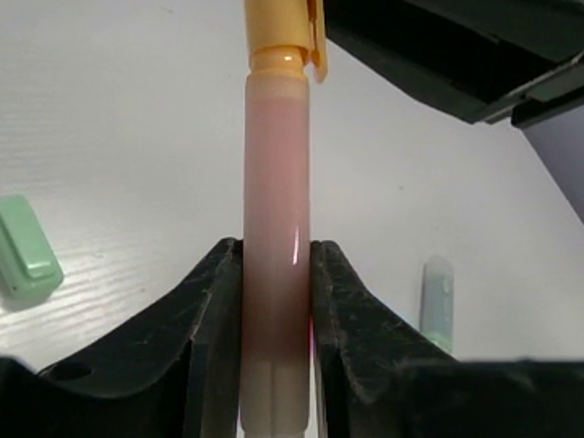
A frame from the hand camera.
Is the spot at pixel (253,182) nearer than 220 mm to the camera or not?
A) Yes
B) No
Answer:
A
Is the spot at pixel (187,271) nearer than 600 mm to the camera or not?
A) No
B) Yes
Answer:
B
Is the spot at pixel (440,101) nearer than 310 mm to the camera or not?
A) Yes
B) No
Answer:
A
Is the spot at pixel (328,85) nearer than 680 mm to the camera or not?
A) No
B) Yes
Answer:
B
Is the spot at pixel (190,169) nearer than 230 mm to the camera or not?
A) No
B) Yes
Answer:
A
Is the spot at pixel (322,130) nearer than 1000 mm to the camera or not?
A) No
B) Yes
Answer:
B
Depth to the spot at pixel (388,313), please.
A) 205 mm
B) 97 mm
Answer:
B
